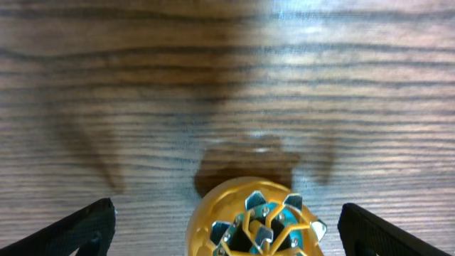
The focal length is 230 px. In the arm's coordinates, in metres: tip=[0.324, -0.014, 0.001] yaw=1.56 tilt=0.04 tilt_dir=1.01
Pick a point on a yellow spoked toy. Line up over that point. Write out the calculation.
Yellow spoked toy: at (256, 222)
Spot straight below the gripper: (226, 210)
Error right in the picture ≈ 0.011 m
Error up in the picture ≈ 0.006 m (measured in the arm's xy plane; from this camera angle, the point appears below the landing spot)
Picture right, in the arm's axes = (cos(yaw), sin(yaw)) = (cos(1.56), sin(1.56)) = (0.011, 1.000)
Picture up, in the arm's axes = (-sin(yaw), cos(yaw)) = (-1.000, 0.011)
Move = error right * picture right + error up * picture up = 0.011 * (0.011, 1.000) + 0.006 * (-1.000, 0.011) = (-0.006, 0.011) m
New position = tip + move = (0.324, -0.014) + (-0.006, 0.011) = (0.318, -0.003) m
Length of the move = sqrt((-0.006)^2 + 0.011^2) = 0.013 m
Lined up before the move (within 0.02 m)? 0.013 < 0.02, so yes
